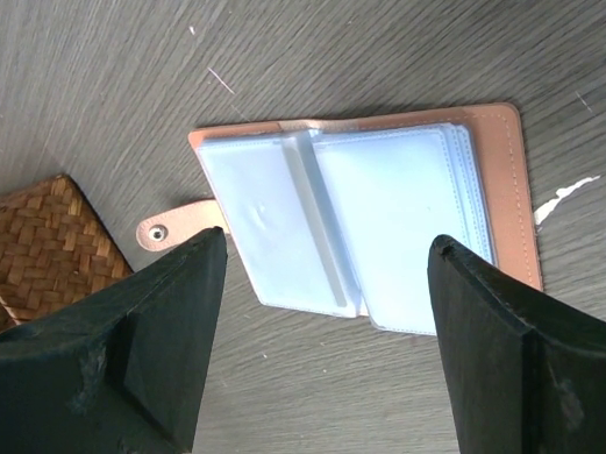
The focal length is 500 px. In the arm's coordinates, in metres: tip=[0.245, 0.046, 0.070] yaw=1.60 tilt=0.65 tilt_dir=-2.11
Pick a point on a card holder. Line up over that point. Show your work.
Card holder: at (394, 208)
Going straight down, the gripper lands at: (399, 170)
Offset right in the image ≈ 0.000 m
Offset up in the image ≈ -0.017 m
Image right, in the arm's axes = (cos(yaw), sin(yaw)) = (cos(1.60), sin(1.60)) = (-0.029, 1.000)
Image up, in the arm's axes = (-sin(yaw), cos(yaw)) = (-1.000, -0.029)
Move = offset right * image right + offset up * image up = 0.000 * (-0.029, 1.000) + (-0.017) * (-1.000, -0.029) = (0.017, 0.000) m
New position = tip + move = (0.245, 0.046) + (0.017, 0.000) = (0.262, 0.046) m
Distance to move = sqrt(0.017^2 + 0.000^2) = 0.017 m
Already lined up (within 0.02 m)? 0.017 < 0.02, so yes
